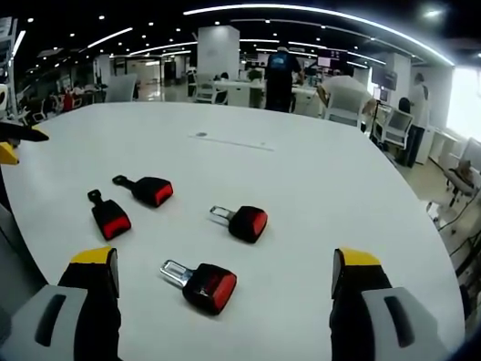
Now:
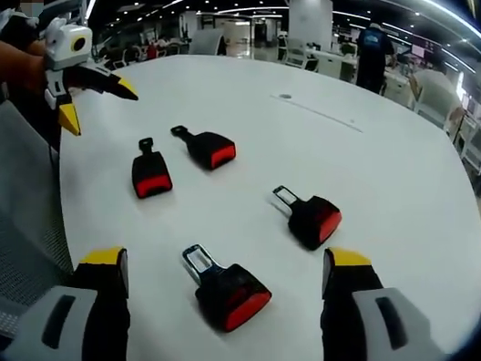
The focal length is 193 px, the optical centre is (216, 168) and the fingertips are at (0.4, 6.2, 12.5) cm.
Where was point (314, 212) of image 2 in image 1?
[245, 217]
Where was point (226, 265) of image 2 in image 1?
[195, 267]
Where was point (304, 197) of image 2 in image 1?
[234, 209]
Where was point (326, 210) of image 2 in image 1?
[253, 213]
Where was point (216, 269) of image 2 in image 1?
[189, 272]
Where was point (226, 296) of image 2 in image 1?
[205, 285]
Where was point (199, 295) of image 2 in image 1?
[185, 293]
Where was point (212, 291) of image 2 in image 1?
[195, 284]
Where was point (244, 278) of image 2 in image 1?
[213, 270]
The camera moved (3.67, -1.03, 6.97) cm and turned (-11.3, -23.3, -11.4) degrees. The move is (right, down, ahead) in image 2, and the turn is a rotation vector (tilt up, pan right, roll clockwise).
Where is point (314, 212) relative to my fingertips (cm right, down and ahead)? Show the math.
In image 1: (245, 217)
Lens distortion: too large to triangulate
Depth ≈ 18.7 cm
Right of the camera ≈ 10.6 cm
Down from the camera ≈ 4.8 cm
From the fingertips = (right, down, depth) − fingertips = (10.6, 4.8, 18.7) − (0.4, 6.2, 12.5) = (10.2, -1.4, 6.2) cm
Would the fingertips close on that exact spot? no
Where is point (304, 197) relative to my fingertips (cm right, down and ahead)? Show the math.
In image 1: (234, 209)
Lens distortion: too large to triangulate
Depth ≈ 24.1 cm
Right of the camera ≈ 11.9 cm
Down from the camera ≈ 3.9 cm
From the fingertips = (right, down, depth) − fingertips = (11.9, 3.9, 24.1) − (0.4, 6.2, 12.5) = (11.5, -2.3, 11.6) cm
Would the fingertips close on that exact spot? no
